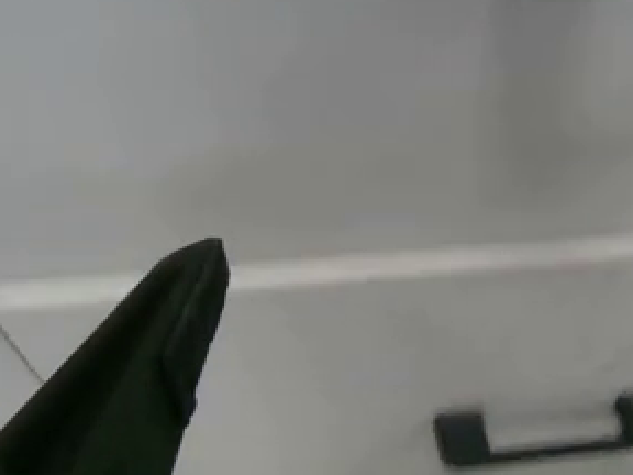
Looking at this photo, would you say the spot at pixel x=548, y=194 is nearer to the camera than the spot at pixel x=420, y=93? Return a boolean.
false
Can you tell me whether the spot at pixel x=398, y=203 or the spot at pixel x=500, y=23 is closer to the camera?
spot at pixel x=500, y=23
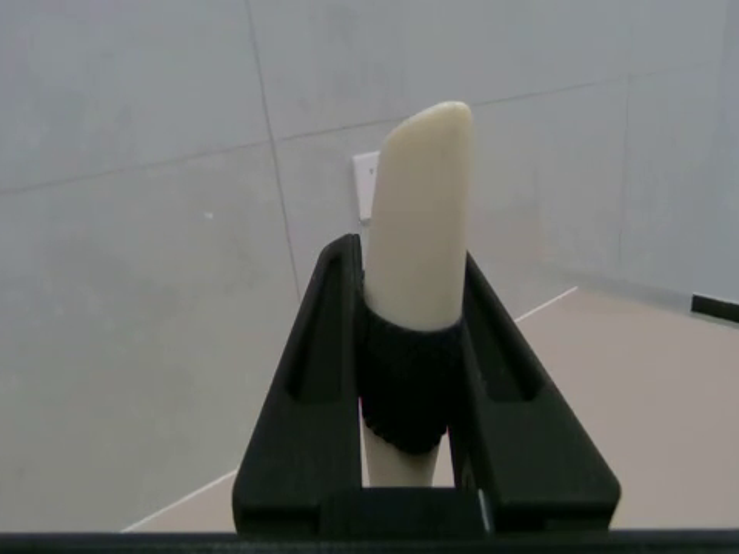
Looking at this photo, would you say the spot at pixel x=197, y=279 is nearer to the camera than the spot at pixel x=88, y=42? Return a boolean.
false
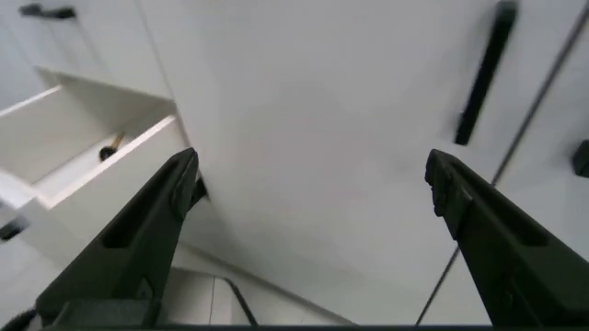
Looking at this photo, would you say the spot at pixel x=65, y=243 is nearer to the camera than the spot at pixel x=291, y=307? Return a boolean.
true
